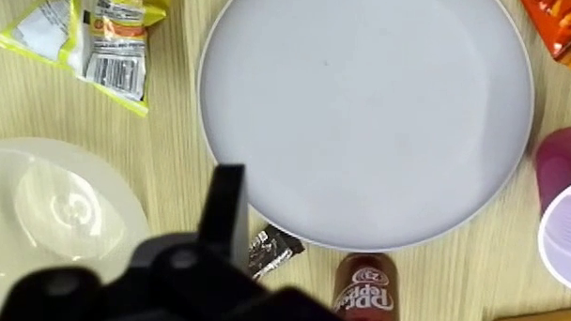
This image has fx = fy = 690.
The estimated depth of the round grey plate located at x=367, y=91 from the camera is 22 inches.
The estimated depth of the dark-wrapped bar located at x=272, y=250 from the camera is 24 inches.
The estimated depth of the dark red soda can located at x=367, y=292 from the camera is 22 inches.
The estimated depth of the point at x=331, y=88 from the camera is 22 inches.
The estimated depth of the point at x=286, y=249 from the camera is 24 inches.
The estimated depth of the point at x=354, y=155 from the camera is 23 inches.
